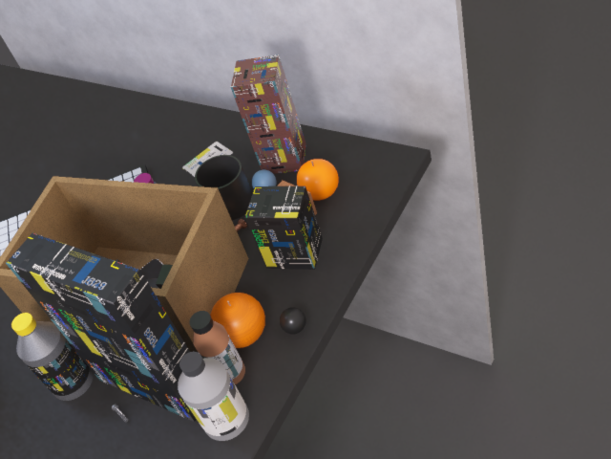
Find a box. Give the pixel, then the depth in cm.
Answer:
(106, 318), 98.2 cm

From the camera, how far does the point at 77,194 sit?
51.23 inches

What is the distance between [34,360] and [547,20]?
249.9 cm

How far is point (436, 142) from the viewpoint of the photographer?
5.195ft

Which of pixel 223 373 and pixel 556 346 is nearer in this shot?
pixel 223 373

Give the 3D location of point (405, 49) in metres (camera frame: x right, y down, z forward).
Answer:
(0.179, -0.324, 1.439)

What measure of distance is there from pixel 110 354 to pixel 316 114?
792 mm

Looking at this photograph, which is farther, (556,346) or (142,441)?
(556,346)

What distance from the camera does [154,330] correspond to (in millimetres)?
1005

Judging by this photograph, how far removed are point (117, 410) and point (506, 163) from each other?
176.8cm

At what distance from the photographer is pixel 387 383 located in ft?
7.13

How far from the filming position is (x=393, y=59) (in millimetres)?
1472

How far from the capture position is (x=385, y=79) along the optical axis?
4.995ft

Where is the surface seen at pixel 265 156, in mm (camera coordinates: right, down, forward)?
(-70, -128, 1406)

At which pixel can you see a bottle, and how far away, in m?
[216, 344], 1.093 m

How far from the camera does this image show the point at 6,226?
148.5cm

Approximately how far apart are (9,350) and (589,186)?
181.2 centimetres

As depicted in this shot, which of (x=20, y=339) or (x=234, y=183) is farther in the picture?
(x=234, y=183)

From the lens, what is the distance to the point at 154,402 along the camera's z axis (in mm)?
1165
